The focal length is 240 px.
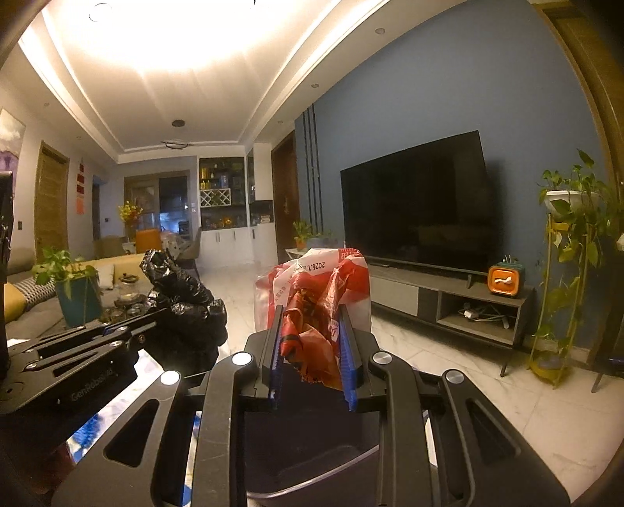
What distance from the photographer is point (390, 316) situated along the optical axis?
181.4cm

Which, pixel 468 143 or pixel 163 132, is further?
pixel 163 132

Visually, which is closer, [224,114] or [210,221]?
[224,114]

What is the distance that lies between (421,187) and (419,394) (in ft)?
5.448

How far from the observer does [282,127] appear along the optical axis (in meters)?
3.676

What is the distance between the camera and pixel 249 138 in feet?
14.117

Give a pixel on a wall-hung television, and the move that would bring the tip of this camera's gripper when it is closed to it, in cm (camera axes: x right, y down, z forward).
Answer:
(415, 203), offset (73.0, -40.3, 142.0)

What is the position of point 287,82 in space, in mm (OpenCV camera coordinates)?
(-304, -2243, 2529)

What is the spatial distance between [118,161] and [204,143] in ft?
6.482

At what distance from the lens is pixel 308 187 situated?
3266 mm

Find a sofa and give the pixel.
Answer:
(40, 314)

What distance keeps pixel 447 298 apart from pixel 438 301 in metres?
0.058

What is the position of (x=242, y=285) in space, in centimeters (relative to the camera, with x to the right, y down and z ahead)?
(-95.3, 41.2, 324.2)

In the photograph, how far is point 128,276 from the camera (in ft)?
3.074

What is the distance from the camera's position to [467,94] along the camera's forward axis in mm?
1076

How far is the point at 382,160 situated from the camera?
175.7 centimetres

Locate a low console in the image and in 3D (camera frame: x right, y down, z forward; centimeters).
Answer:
[449, 300], at (78.6, 25.6, 120.0)

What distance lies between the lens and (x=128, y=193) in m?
3.863

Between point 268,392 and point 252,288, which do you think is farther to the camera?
point 252,288

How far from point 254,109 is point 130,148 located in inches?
106.57
